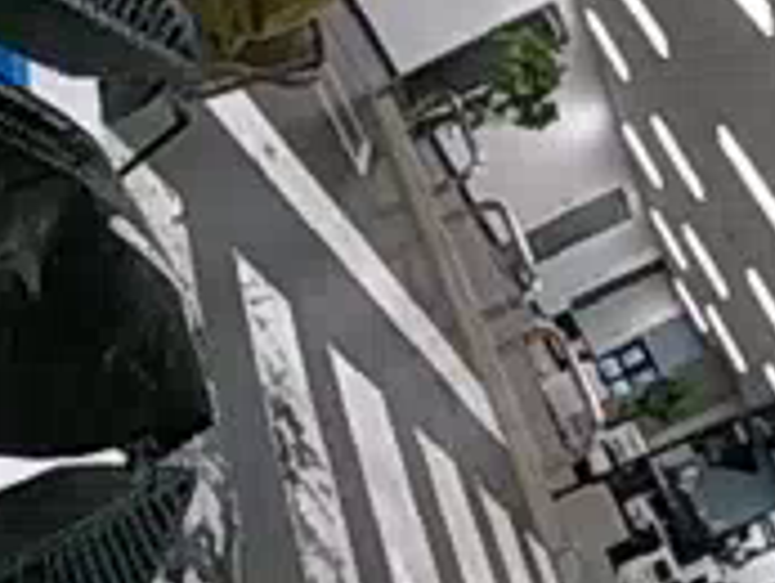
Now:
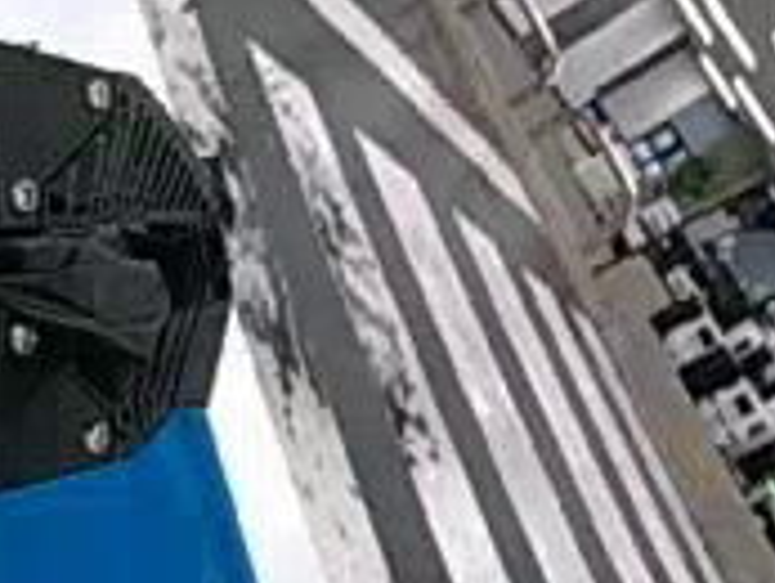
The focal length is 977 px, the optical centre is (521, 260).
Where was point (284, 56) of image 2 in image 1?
[267, 269]
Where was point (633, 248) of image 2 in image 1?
[596, 475]
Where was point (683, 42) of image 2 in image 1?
[658, 265]
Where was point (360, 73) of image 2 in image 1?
[339, 284]
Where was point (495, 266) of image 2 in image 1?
[453, 493]
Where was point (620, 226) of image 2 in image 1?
[584, 449]
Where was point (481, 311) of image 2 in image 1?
[436, 544]
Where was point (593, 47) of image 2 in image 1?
[570, 260]
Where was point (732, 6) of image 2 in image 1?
[709, 242]
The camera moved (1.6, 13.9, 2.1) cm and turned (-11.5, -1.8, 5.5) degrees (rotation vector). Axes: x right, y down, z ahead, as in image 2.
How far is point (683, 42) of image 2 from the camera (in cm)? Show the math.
In image 1: (658, 265)
Lens distortion: small
Without the rotation = (658, 265) rotated by (11.5, 1.8, -5.5) degrees = (683, 51)
Shift in y = 51 − 42 = 9 px, too small to triangulate
Depth by eye ≈ 778.8 cm
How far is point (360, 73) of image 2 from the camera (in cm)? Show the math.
In image 1: (339, 284)
Lens distortion: small
Without the rotation = (339, 284) rotated by (11.5, 1.8, -5.5) degrees = (362, 103)
Shift in y = 103 − 73 = 30 px
Pixels from centre = 103 − 260 = -157 px
Depth = (focal length × move down − pixels from centre × move ahead) / shift = (977 × 13.9 − (-157) × 2.1) / 30 = (13580.3 − (-329.7)) / 30 = 13910 / 30 = 463.7 cm
